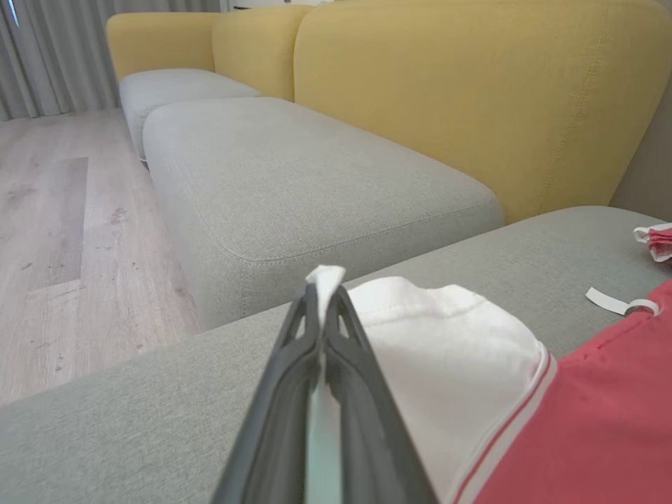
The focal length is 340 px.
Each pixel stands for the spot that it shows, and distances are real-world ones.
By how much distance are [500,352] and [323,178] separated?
19.31 inches

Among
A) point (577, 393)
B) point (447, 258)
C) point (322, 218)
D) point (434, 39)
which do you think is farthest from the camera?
point (434, 39)

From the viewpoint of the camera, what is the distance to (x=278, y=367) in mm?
73

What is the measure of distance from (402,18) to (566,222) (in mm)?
671

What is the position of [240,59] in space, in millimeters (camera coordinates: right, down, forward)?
(-502, -1013, 1793)

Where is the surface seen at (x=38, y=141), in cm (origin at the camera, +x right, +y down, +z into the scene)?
(-180.8, -67.5, 195.8)

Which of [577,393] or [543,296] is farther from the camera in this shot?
[543,296]

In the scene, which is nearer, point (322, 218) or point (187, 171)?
point (322, 218)

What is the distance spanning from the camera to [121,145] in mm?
1912

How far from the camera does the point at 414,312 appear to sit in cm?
13.4

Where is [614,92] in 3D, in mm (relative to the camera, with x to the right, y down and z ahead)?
(464, -266, 581)

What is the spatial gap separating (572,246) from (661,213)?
51.5 centimetres

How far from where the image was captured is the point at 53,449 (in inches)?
7.58

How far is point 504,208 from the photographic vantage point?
71.7 cm

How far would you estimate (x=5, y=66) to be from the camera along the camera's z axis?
230.3 cm

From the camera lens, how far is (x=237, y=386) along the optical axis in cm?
23.6

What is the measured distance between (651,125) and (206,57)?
2.323 m

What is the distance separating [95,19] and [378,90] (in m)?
2.760

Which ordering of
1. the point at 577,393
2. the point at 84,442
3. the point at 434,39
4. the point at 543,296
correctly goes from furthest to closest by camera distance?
the point at 434,39 > the point at 543,296 > the point at 577,393 > the point at 84,442

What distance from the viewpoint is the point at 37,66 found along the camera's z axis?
2.387 metres

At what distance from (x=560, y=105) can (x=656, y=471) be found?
59.6 centimetres

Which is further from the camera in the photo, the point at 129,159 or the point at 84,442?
the point at 129,159

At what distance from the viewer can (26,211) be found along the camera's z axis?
1.208 m
